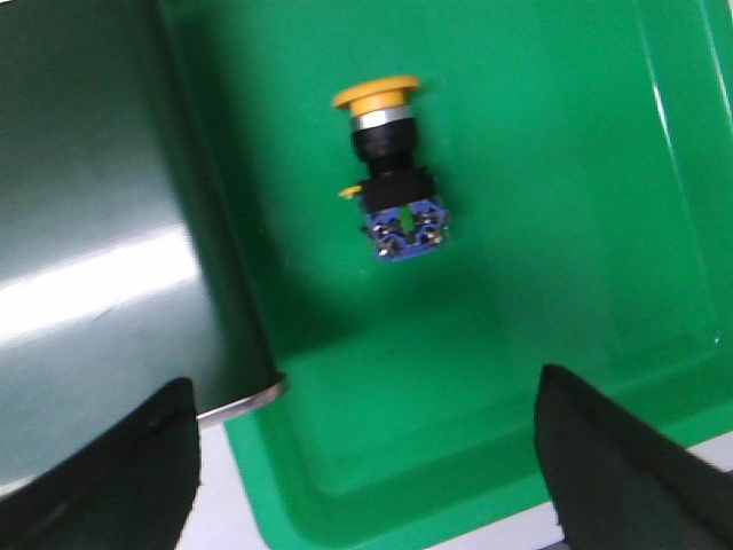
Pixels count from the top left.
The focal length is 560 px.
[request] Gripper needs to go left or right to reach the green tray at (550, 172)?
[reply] Right, no doubt.
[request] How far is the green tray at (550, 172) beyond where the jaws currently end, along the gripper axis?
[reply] It's 17.3 centimetres.
